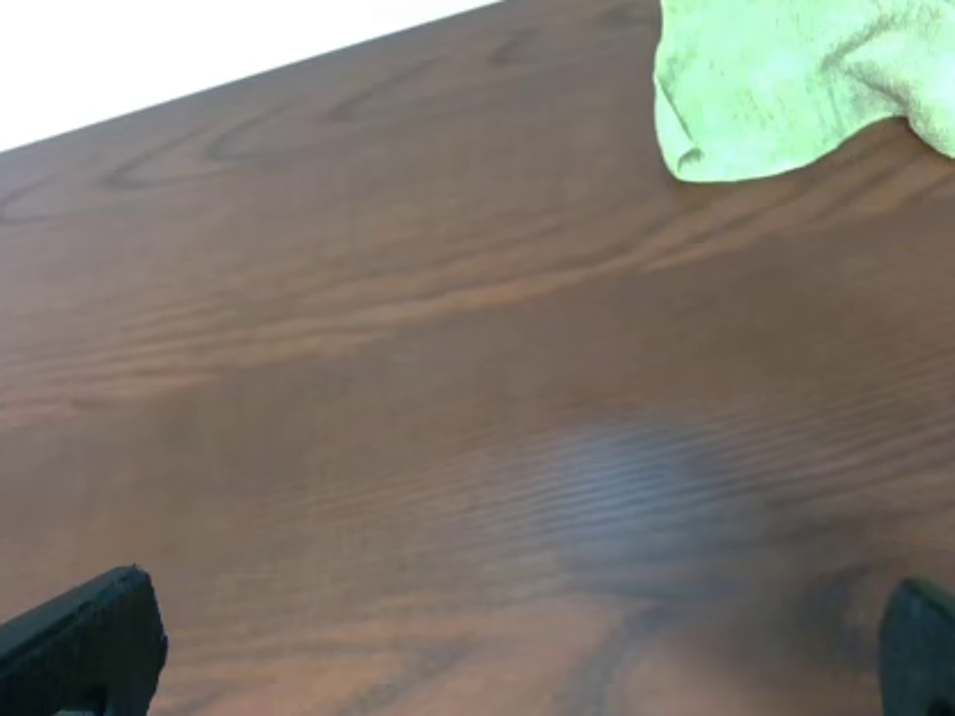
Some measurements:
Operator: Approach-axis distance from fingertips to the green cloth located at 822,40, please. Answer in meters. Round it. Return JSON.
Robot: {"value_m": 0.38}
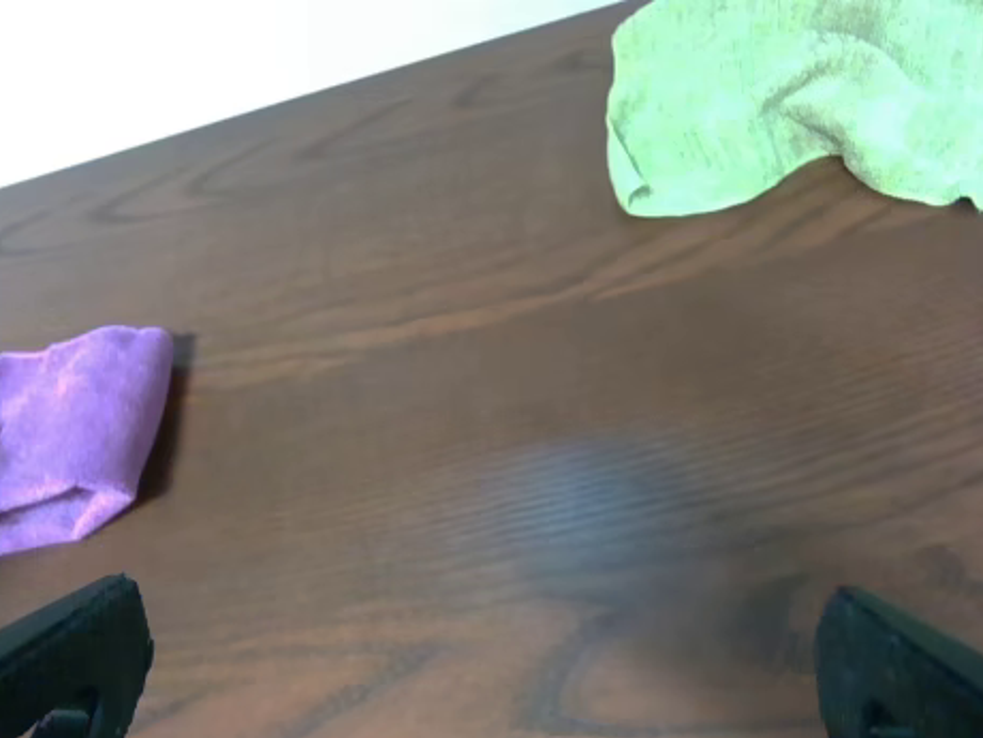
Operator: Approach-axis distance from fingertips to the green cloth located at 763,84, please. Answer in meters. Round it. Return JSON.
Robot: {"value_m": 0.38}
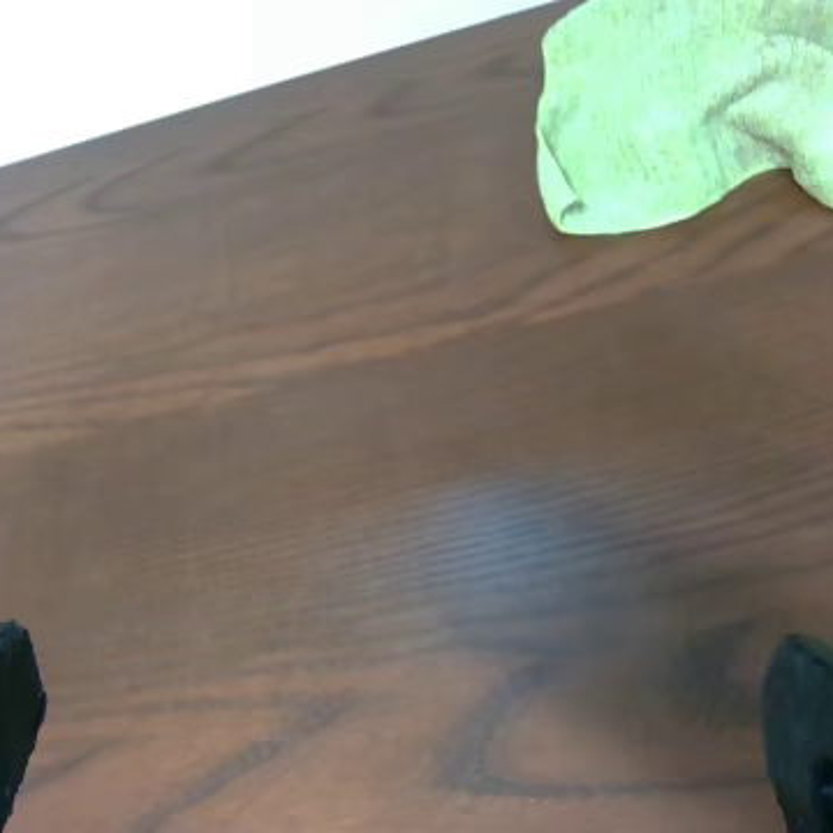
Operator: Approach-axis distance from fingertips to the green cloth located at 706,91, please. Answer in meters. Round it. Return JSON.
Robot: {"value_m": 0.38}
